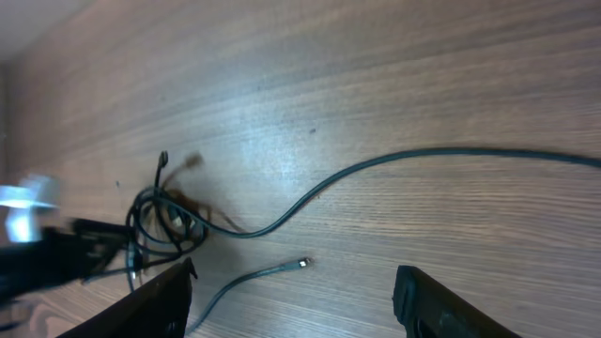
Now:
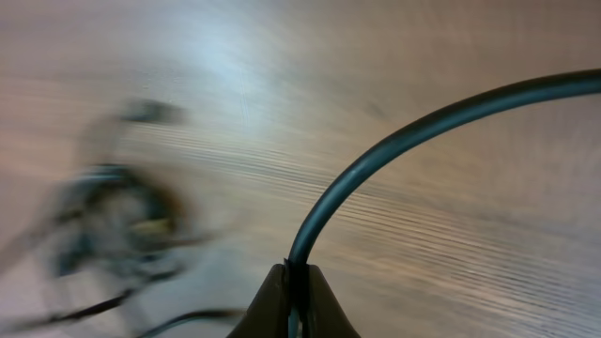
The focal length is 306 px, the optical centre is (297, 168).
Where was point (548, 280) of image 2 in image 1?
[419, 207]
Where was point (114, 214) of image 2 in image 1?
[186, 228]
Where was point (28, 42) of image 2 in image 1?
[145, 135]
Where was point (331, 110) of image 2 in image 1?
[296, 137]
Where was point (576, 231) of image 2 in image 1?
[422, 174]
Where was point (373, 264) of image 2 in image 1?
[331, 222]
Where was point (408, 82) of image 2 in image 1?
[328, 116]
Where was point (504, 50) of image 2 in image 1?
[366, 92]
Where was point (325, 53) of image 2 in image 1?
[289, 110]
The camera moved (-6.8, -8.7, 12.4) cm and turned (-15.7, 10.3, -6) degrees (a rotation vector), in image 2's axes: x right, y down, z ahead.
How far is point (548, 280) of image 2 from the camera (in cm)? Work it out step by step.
Same point in image 1: (419, 207)
Lens distortion: small
With the camera's turn undone = (419, 207) rotated by (15.7, -10.3, 6) degrees = (358, 132)
Disparity in x = 358 − 548 = -190 px
Pixels from centre = 358 − 297 = 61 px
Depth = (focal length × move right − pixels from centre × move ahead) ÷ disparity = (306 × (-6.8) − 61 × 12.4) ÷ (-190) = (-2080.8 − 756.4) ÷ (-190) = -2837.2 ÷ (-190) = 14.9 cm
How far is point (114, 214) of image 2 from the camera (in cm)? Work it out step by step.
Same point in image 1: (186, 228)
Lens distortion: small
With the camera's turn undone = (186, 228) rotated by (15.7, -10.3, 6) degrees = (118, 129)
Disparity in y = 129 − 214 = -85 px
Pixels from centre = 129 − 168 = -39 px
Depth = (focal length × move down − pixels from centre × move ahead) ÷ disparity = (306 × (-8.7) − (-39) × 12.4) ÷ (-85) = (-2662.2 − (-483.6)) ÷ (-85) = -2178.6 ÷ (-85) = 25.6 cm
